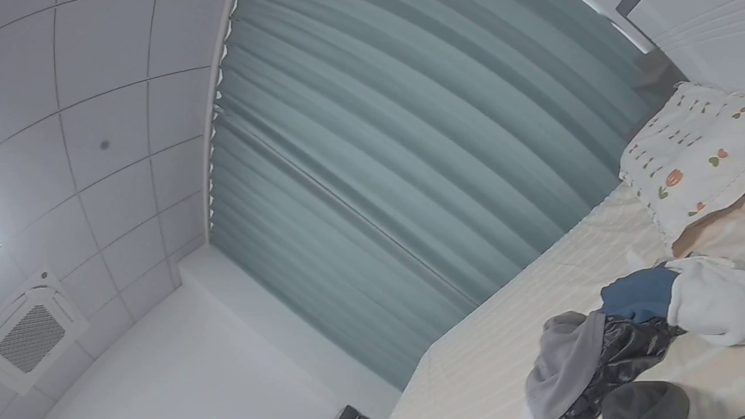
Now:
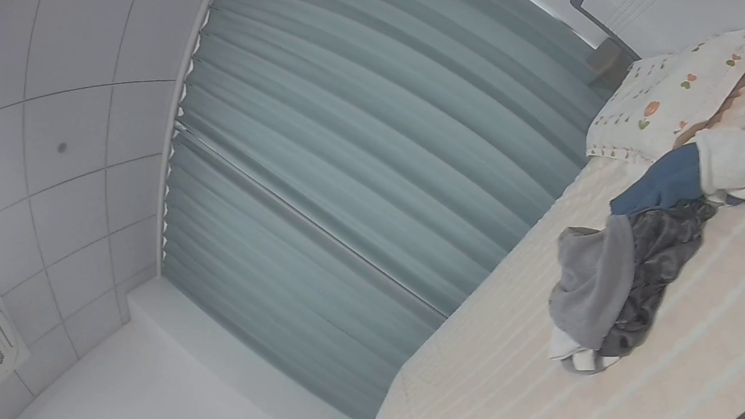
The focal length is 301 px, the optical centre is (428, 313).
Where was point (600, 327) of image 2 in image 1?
[552, 415]
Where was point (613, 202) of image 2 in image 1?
[604, 292]
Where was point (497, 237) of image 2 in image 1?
[527, 235]
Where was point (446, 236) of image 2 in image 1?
[478, 229]
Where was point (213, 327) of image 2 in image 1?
[259, 291]
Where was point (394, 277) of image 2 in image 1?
[428, 262]
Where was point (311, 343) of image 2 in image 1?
[349, 312]
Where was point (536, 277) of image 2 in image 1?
[545, 309]
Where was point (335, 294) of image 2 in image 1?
[373, 272]
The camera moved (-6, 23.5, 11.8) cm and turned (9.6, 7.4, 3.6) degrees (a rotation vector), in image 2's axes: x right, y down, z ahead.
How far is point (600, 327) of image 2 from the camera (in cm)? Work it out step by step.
Same point in image 1: (552, 415)
Lens distortion: too large to triangulate
Depth ≈ 37.6 cm
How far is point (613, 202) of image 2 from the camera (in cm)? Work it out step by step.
Same point in image 1: (604, 292)
Lens distortion: too large to triangulate
Depth ≈ 48.1 cm
